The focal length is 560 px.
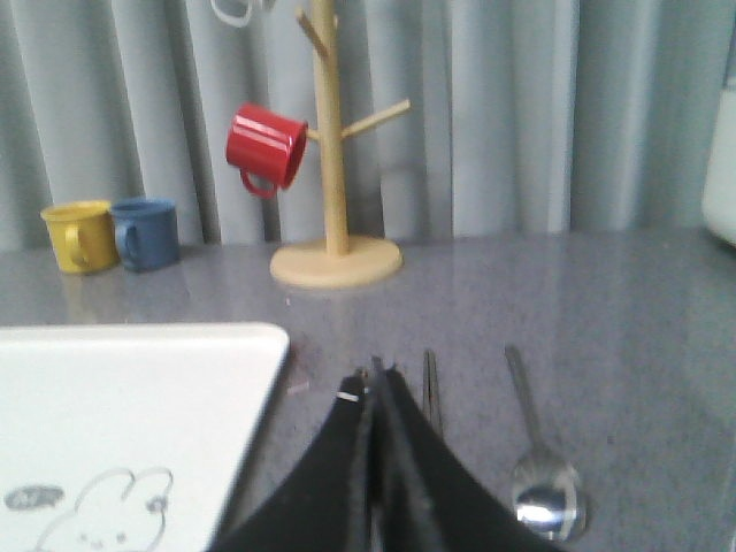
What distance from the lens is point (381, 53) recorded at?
651 mm

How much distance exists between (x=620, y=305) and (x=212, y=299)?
37.9 centimetres

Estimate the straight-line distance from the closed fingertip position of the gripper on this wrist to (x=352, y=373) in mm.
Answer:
298

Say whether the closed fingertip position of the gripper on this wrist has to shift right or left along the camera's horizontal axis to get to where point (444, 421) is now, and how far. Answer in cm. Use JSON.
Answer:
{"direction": "right", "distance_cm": 4.6}

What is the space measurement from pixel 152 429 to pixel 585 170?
58.2 cm

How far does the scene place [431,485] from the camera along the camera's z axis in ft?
0.243

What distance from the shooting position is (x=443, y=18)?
25.62 inches

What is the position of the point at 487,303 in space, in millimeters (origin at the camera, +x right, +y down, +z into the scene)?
(112, 37, 520)

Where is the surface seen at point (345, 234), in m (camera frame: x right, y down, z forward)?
(-0.021, -0.032, 0.640)

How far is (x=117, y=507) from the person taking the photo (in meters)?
0.294

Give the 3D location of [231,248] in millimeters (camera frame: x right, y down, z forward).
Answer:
(-168, -17, 719)

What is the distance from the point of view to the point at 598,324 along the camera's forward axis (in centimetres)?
46.4

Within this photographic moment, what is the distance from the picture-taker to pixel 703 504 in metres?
0.276

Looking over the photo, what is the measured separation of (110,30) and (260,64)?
18.8 centimetres

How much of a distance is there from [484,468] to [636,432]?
96mm

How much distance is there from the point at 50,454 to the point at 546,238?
1.843 feet

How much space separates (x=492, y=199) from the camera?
2.310 ft

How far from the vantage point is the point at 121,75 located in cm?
71.4

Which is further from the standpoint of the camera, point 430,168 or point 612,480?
point 430,168

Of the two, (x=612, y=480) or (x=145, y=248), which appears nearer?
(x=612, y=480)

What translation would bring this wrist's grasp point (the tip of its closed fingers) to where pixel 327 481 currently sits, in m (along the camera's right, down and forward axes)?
(-0.008, -0.003, -0.041)

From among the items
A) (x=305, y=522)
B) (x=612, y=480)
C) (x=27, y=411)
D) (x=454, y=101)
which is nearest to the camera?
(x=305, y=522)

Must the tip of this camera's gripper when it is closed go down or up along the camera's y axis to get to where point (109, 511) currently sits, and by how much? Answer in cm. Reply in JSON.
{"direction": "down", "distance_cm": 9.5}

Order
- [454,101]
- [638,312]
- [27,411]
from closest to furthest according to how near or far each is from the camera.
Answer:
[27,411]
[638,312]
[454,101]

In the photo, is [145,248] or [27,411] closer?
[27,411]

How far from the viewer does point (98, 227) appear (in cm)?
65.9

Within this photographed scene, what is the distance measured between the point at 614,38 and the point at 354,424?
69.2cm
